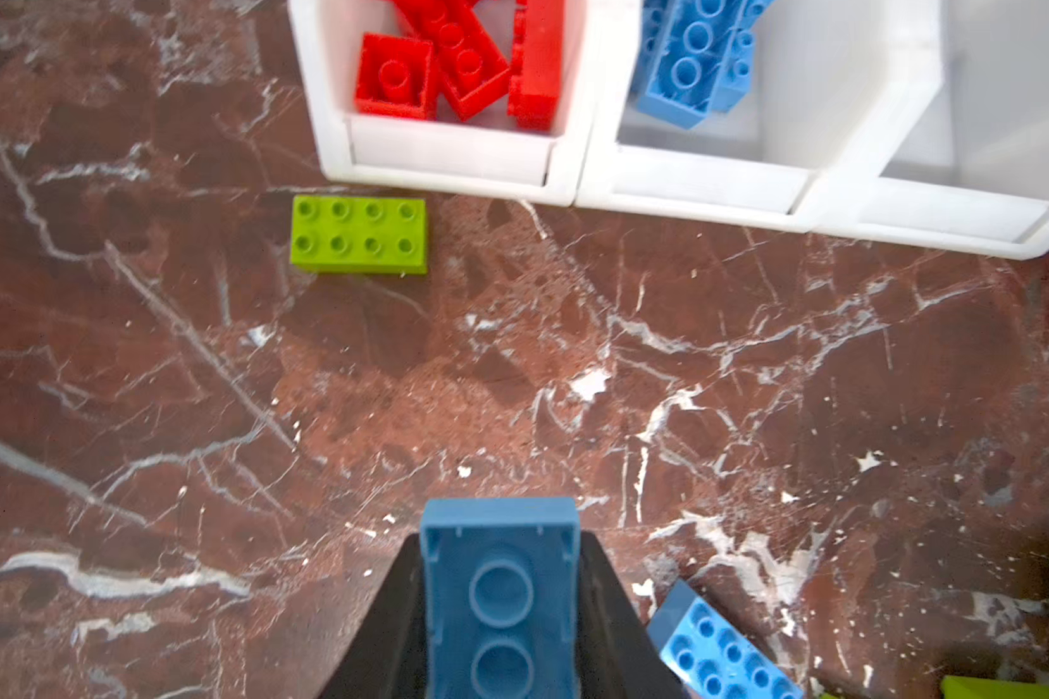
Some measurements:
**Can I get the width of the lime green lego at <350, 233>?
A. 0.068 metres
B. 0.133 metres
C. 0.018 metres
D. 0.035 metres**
D

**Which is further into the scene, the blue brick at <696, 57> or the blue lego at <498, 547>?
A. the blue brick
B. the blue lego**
A

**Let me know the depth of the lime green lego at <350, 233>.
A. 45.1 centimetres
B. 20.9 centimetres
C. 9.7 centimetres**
B

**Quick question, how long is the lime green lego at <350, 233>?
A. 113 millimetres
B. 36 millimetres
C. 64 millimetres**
C

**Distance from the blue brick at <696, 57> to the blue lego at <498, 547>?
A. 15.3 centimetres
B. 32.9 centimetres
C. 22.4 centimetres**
C

